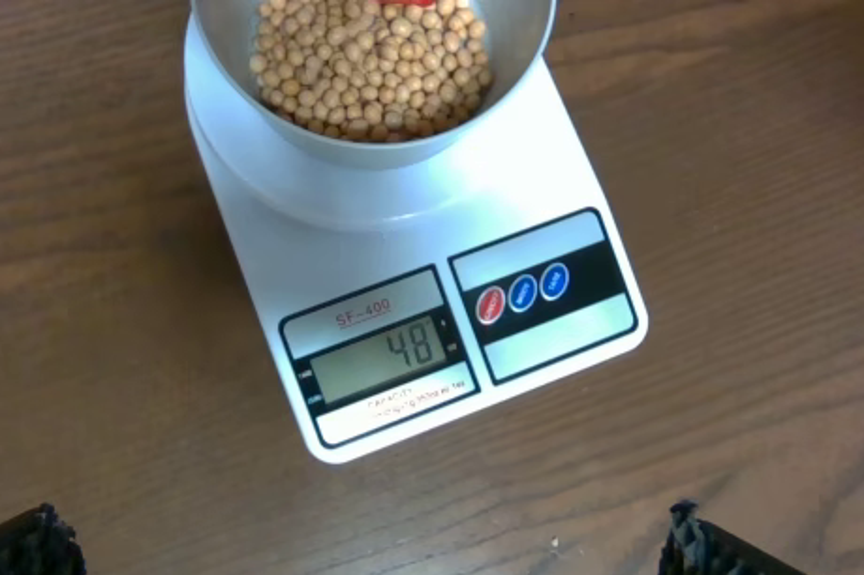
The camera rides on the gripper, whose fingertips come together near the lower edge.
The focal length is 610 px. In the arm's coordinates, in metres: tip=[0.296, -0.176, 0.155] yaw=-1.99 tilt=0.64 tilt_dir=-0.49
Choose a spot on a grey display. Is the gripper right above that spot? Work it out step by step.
Grey display: at (387, 357)
Going straight down, the gripper lands at: (349, 489)
Offset right in the image: about 0.014 m
Offset up in the image: about 0.054 m
Image right, in the arm's axes = (cos(yaw), sin(yaw)) = (cos(-1.99), sin(-1.99)) = (-0.407, -0.913)
Image up, in the arm's axes = (-sin(yaw), cos(yaw)) = (0.913, -0.407)
Move = offset right * image right + offset up * image up = 0.014 * (-0.407, -0.913) + 0.054 * (0.913, -0.407) = (0.044, -0.035) m
New position = tip + move = (0.296, -0.176) + (0.044, -0.035) = (0.340, -0.211) m
Length of the move = sqrt(0.044^2 + (-0.035)^2) = 0.056 m
Lined up (within 0.02 m)? 0.056 >= 0.02, so no
